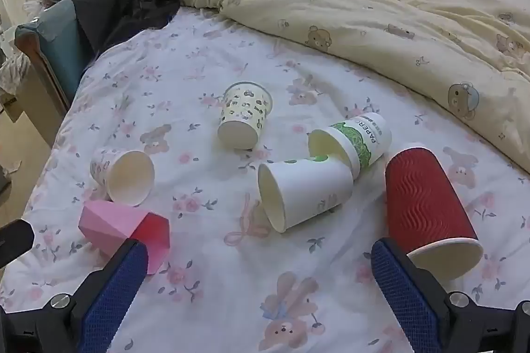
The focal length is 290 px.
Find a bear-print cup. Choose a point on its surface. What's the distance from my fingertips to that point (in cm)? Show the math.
Where the fingertips would meet: pixel (261, 239), depth: about 12.9 cm
Bear-print cup: pixel (245, 117), depth: about 35.0 cm
Forward = object depth - fingertip depth = 35.0 - 12.9 = 22.1 cm
Right of the fingertips: about -1.9 cm
Down from the fingertips: about -9.0 cm
Straight-line distance = sqrt(forward^2 + right^2 + down^2) = sqrt(22.1^2 + (-1.9)^2 + (-9.0)^2) = 23.9 cm
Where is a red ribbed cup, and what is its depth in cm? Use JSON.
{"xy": [429, 209], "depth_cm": 20.6}
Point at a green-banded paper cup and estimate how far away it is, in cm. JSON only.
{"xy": [353, 142], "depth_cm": 28.7}
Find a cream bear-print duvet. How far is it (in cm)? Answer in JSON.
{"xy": [433, 28], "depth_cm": 44.3}
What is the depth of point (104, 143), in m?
0.425
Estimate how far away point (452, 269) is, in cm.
20.1
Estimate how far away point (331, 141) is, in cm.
29.0
